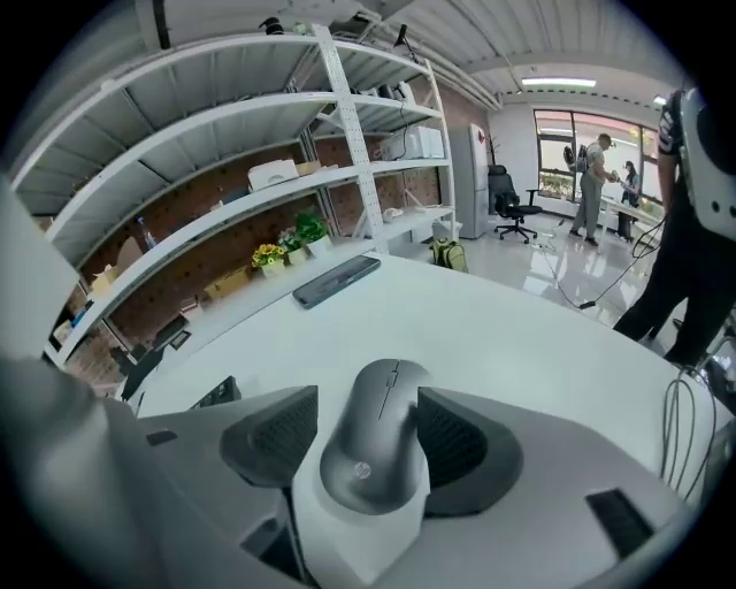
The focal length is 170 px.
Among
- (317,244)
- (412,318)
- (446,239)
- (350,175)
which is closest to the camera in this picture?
(412,318)

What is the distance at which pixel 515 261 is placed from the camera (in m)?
1.624

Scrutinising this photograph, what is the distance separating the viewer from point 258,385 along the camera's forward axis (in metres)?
0.173

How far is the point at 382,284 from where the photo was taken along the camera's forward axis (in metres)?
0.279

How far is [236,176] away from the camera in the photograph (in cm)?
92.4

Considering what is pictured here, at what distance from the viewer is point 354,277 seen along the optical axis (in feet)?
1.014

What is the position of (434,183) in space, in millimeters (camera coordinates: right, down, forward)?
(1002, -1736, 2141)

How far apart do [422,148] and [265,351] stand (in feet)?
5.153

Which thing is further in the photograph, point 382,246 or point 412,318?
point 382,246

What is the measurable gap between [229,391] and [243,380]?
0.039 metres

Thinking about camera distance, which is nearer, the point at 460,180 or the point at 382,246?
the point at 382,246

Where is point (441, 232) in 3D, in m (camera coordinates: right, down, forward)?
(0.831, -0.771, 1.742)

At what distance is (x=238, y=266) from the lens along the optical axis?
1175 mm

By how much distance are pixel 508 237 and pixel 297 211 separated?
2847mm

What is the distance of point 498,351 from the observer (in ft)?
0.455

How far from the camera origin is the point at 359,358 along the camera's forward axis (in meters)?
0.176

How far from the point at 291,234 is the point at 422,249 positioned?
1.416 metres
